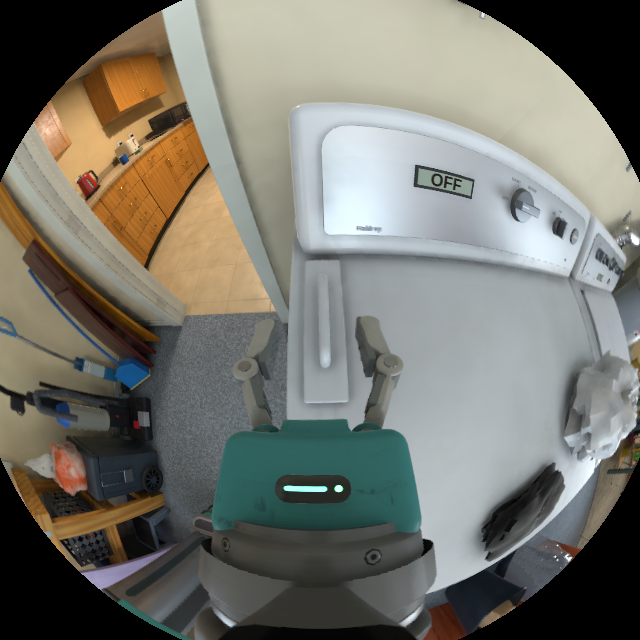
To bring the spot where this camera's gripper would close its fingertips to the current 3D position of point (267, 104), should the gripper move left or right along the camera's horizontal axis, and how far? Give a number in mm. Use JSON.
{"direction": "left", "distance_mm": 100}

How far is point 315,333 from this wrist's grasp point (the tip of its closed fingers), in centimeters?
10.0

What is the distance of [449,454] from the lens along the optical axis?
16.8 cm

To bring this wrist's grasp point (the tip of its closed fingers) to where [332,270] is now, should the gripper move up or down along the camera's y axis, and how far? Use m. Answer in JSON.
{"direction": "up", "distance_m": 0.070}

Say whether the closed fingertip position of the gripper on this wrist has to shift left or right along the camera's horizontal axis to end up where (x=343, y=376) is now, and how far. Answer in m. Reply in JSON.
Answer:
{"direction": "right", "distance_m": 0.025}

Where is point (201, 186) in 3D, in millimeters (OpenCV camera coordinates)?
(-1503, -1693, 1988)

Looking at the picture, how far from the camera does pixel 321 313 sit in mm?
199

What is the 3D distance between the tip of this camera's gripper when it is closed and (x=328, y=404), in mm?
110

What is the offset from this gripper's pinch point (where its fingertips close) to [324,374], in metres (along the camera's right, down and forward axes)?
(0.006, 0.044, 0.083)

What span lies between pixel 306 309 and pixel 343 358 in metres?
0.067

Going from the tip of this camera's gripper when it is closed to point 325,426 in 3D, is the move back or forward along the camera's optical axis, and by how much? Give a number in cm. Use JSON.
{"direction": "back", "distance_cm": 6.0}

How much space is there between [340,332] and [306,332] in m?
0.036

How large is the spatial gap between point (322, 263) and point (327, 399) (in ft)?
0.524

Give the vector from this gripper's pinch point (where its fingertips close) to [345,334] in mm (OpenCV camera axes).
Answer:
(29, 6, 108)

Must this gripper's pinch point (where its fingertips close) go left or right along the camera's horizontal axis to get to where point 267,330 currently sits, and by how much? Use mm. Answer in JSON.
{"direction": "left", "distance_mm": 27}

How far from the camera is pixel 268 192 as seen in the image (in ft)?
1.502

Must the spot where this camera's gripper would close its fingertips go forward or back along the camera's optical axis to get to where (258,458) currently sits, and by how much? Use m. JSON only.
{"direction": "back", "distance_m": 0.072}

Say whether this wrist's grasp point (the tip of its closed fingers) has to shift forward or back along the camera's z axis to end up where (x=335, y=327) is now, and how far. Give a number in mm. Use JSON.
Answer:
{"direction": "forward", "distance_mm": 102}

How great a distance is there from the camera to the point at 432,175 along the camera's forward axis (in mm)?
178

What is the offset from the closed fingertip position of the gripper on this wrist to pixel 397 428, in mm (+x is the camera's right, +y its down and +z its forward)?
(81, 102, 66)
